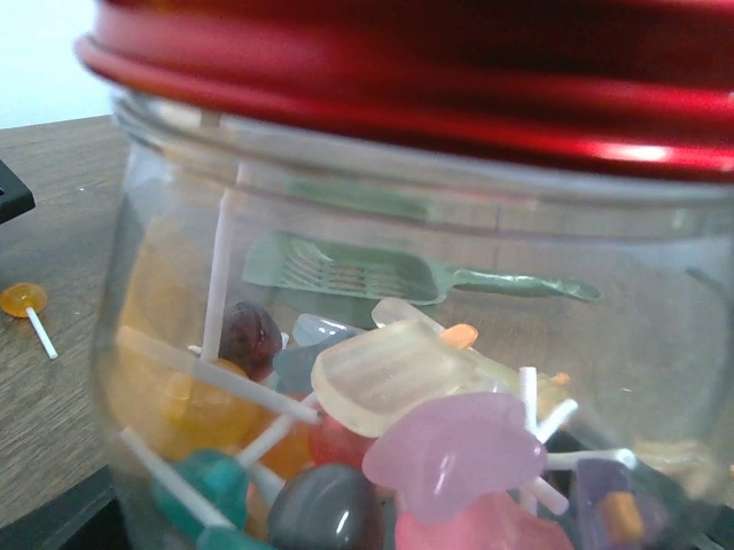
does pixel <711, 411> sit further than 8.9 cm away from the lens Yes
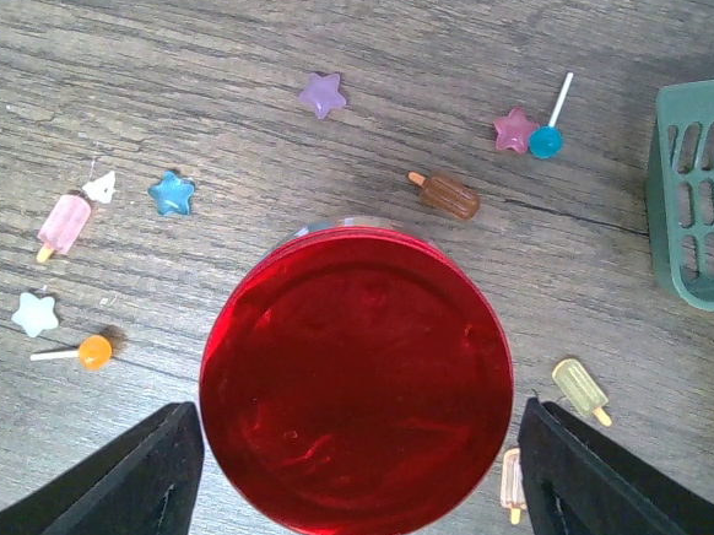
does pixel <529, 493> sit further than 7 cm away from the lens Yes
